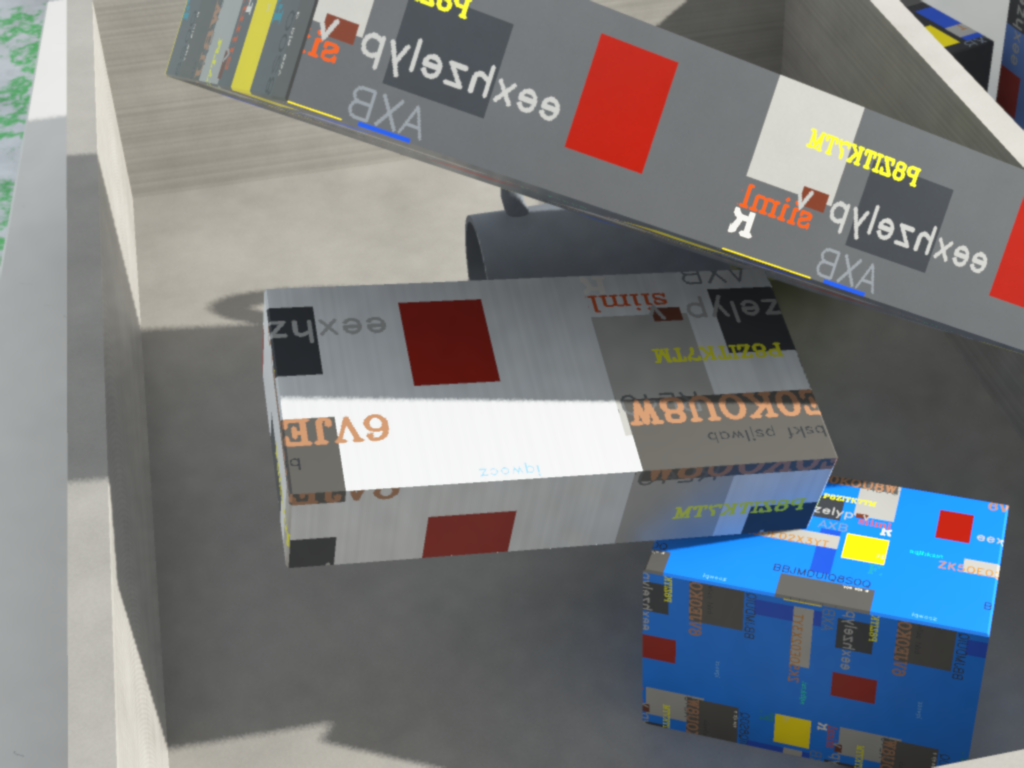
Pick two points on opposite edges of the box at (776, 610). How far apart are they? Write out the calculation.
Real span ≈ 11.4 cm
Edge pixels: (643, 588), (987, 646)
Span in the image = √((987 − 643)² + (646 − 588)²) = 349 px
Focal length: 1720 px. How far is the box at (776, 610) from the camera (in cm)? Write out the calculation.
Depth = focal length × real span / span in the image = 1720 × 11.4 / 349 = 56.2 cm
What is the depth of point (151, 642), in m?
0.63
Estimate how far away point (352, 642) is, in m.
0.67
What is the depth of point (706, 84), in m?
0.51
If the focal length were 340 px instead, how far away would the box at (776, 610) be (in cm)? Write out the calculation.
Depth = focal length × real span / span in the image = 340 × 11.4 / 349 = 11.1 cm
